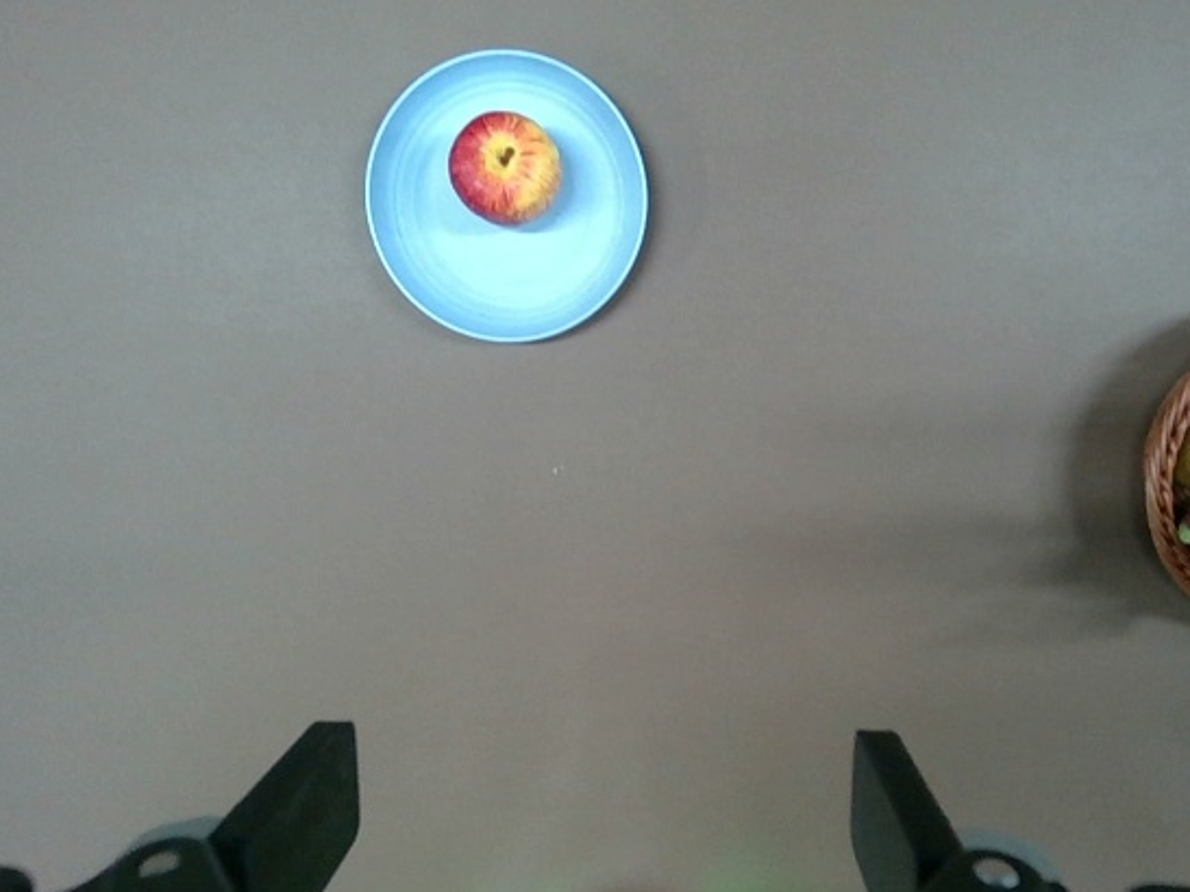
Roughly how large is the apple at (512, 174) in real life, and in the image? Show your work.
True span: about 7.2 cm
Edges: (464, 127), (546, 208)
Apparent span = sqrt((546 - 464)^2 + (208 - 127)^2) = 115 px
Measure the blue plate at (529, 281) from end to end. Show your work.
True span: about 19.9 cm
Edges: (506, 51), (506, 340)
Apparent span = 340 - 51 = 289 px
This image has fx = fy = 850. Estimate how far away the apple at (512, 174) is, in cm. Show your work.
Depth = focal length * true span / apparent span = 850 * 7.2 / 115 = 53.2 cm
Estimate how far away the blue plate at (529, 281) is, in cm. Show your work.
Depth = focal length * true span / apparent span = 850 * 19.9 / 289 = 58.5 cm
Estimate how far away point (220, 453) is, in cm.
65.0
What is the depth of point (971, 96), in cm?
60.4
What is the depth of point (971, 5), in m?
0.592
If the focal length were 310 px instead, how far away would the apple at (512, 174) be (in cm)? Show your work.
Depth = focal length * true span / apparent span = 310 * 7.2 / 115 = 19.4 cm
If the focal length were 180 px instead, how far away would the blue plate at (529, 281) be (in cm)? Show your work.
Depth = focal length * true span / apparent span = 180 * 19.9 / 289 = 12.4 cm
